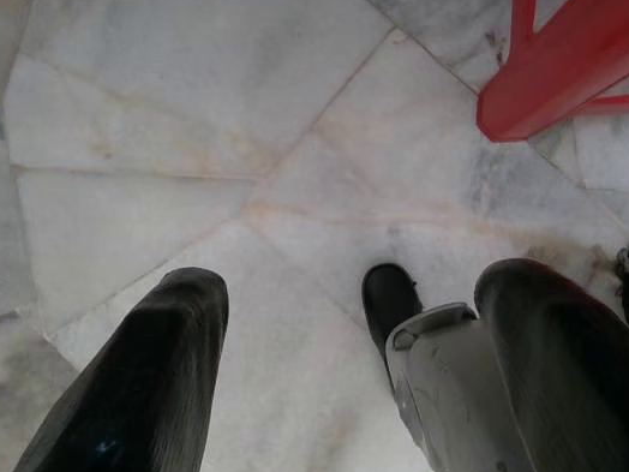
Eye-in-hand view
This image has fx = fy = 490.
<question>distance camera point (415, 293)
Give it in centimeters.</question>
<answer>About 61.4 centimeters</answer>
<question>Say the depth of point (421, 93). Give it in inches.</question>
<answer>About 24.6 inches</answer>
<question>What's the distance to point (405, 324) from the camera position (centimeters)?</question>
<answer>About 33.9 centimeters</answer>
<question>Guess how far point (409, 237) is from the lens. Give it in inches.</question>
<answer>About 24.7 inches</answer>
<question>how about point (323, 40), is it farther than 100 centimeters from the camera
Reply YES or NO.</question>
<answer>NO</answer>
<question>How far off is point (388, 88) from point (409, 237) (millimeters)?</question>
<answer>About 192 millimeters</answer>
